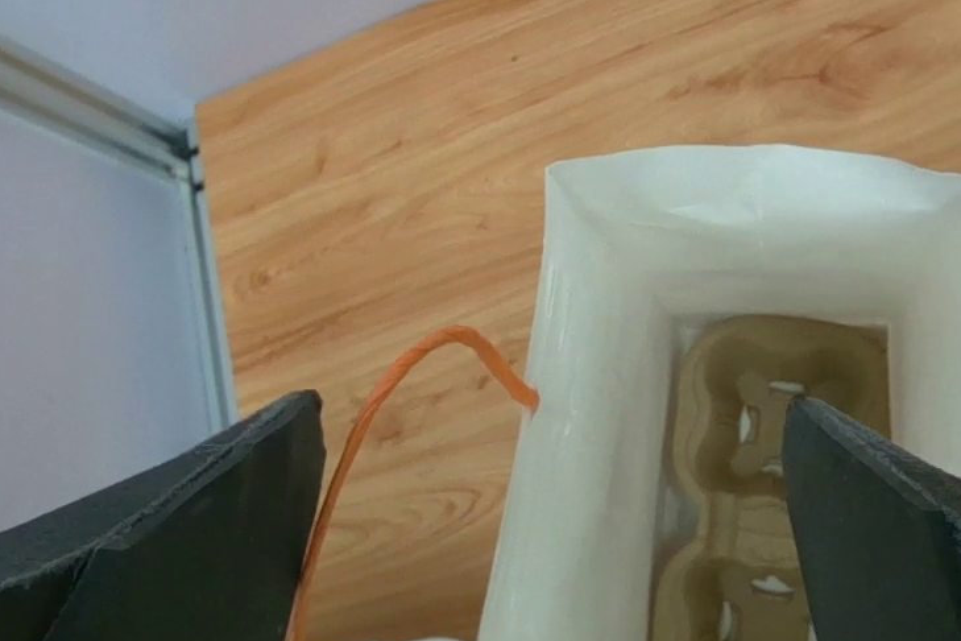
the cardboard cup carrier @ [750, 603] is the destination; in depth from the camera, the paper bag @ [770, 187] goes farther
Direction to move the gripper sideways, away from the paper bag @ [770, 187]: left.
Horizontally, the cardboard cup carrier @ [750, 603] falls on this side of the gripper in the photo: right
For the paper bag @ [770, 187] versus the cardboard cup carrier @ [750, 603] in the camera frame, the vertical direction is up.
